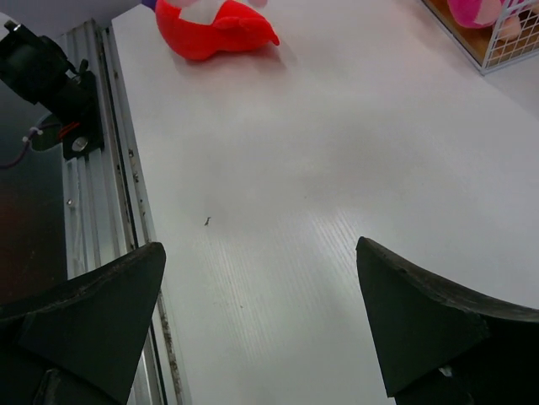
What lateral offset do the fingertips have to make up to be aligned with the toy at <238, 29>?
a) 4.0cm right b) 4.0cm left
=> b
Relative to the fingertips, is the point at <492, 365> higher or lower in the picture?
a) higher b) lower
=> b
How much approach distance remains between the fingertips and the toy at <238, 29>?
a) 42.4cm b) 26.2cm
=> a
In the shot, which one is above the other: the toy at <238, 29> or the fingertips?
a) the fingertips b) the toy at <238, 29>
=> b
